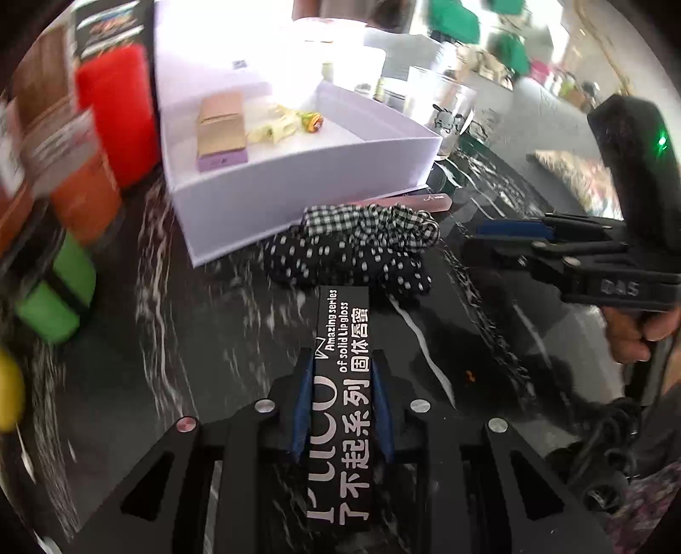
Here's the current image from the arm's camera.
Of the point at (511, 245) and the point at (485, 93), which sits deeper in the scene?
the point at (485, 93)
The point at (137, 329) and the point at (181, 424): which is further from the camera?
the point at (137, 329)
What distance is there between the point at (485, 93) and the point at (505, 338)? A rough figure will do.
230 cm
If I'm looking through this camera, how far away is the point at (182, 351)? A rough figure will do.
12 cm
